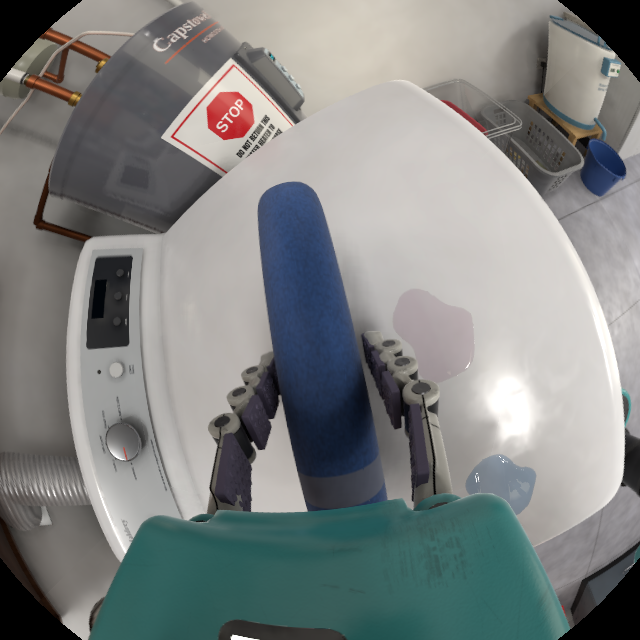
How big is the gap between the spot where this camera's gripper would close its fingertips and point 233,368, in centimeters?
16.4

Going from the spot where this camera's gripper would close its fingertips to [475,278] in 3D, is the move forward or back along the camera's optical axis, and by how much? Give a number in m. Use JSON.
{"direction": "forward", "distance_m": 0.024}

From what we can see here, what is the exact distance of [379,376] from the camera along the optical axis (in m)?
0.115

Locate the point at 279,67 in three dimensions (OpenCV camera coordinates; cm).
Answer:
(-9.1, -56.8, 31.9)

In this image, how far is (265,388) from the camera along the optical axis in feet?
0.396

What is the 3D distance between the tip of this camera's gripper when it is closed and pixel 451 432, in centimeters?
12.4

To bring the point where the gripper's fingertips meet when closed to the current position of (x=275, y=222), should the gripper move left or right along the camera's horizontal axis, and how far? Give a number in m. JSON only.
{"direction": "left", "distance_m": 0.028}

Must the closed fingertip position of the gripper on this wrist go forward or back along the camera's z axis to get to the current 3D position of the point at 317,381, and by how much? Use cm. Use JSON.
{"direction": "back", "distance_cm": 4.0}

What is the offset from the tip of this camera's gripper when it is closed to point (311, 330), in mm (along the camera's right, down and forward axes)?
(-6, -25, -34)

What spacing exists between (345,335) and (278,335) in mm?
34

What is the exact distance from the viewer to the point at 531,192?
0.153 meters

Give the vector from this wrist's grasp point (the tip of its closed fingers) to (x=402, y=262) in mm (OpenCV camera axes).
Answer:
(72, -82, 55)

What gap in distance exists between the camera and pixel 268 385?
0.414 feet

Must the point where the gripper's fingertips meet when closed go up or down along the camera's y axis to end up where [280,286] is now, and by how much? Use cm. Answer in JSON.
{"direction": "up", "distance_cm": 4.8}

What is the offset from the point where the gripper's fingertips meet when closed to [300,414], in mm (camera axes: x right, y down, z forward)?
(-11, 14, -40)

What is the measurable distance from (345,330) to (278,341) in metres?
0.034

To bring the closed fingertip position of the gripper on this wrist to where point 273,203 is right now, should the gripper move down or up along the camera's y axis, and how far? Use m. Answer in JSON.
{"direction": "up", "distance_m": 0.102}

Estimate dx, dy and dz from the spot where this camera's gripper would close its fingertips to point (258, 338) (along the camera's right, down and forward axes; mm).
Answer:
(-70, -10, 112)

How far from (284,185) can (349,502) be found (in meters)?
0.184

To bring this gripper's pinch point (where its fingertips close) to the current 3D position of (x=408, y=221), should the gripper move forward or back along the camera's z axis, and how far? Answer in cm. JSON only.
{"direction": "forward", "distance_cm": 5.7}
